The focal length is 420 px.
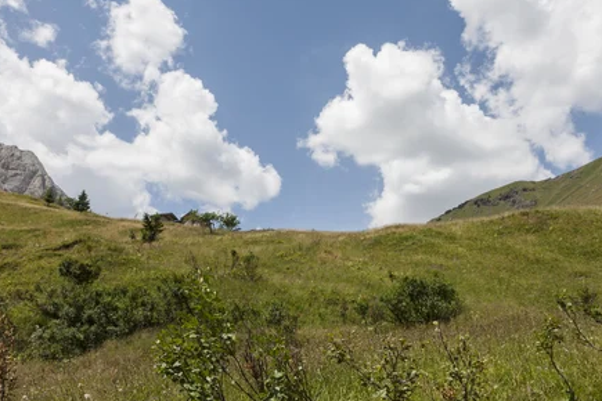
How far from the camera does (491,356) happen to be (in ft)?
23.2

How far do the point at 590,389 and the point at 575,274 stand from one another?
2406cm

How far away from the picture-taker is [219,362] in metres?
2.86

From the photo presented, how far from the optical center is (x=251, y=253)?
1122 inches

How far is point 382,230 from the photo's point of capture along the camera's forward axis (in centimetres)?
3646

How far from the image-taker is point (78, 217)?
2163 inches

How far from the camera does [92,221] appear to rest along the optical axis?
5223cm

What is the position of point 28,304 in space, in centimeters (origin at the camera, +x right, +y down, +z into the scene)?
(-1257, 486, 1933)

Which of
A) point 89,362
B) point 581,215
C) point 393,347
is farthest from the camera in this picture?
point 581,215

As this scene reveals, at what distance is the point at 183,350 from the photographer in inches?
112

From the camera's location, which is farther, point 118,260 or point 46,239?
point 46,239

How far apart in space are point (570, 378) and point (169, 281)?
17.9 metres

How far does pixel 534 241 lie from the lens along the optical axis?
31240 millimetres

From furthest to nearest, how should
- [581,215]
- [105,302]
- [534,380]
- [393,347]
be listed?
[581,215] > [105,302] > [534,380] > [393,347]

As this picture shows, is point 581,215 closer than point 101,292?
No

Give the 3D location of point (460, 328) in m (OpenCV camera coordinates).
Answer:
(4.06, 3.29, 10.68)

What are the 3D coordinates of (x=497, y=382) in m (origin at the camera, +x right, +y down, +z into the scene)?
(2.70, 2.51, 5.72)

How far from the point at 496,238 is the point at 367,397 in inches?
1197

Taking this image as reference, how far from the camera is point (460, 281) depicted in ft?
81.1

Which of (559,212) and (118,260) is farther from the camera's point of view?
(559,212)

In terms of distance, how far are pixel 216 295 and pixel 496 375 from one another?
16.7 ft

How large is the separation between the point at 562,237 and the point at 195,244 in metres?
27.8

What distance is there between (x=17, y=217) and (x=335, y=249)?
4604cm
